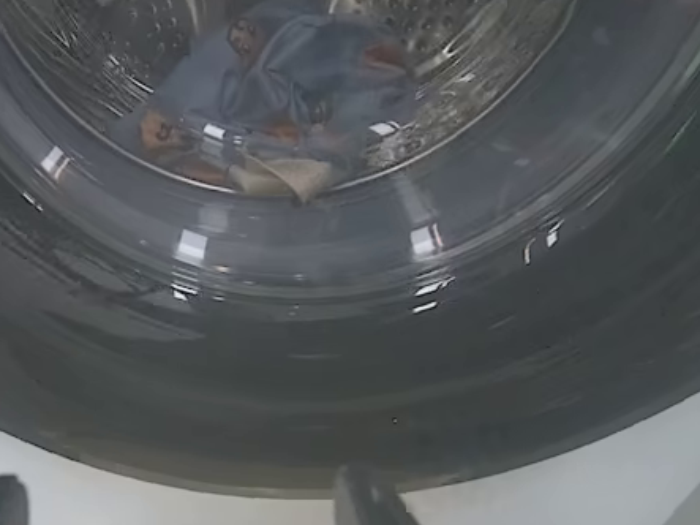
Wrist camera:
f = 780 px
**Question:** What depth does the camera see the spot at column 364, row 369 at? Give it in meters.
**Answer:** 0.348 meters

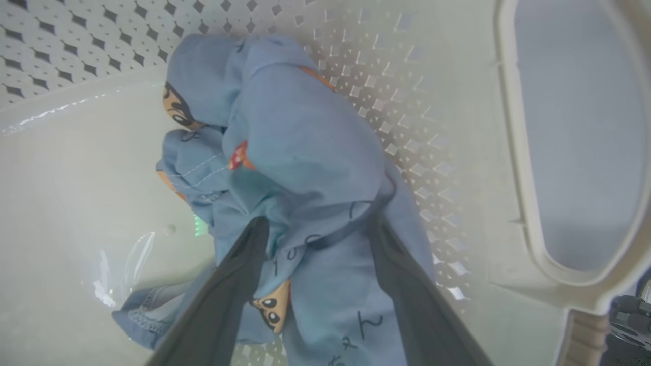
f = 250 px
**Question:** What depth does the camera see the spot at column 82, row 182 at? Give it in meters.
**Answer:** 0.179 meters

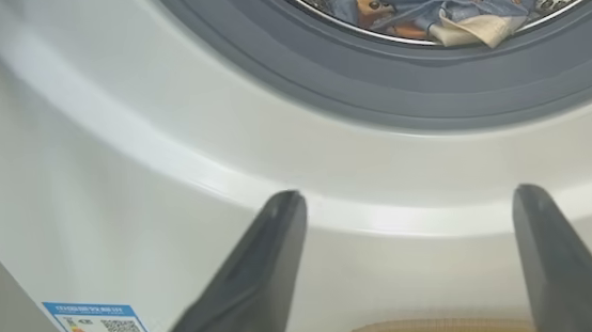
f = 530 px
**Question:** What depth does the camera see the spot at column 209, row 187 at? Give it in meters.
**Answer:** 0.331 meters

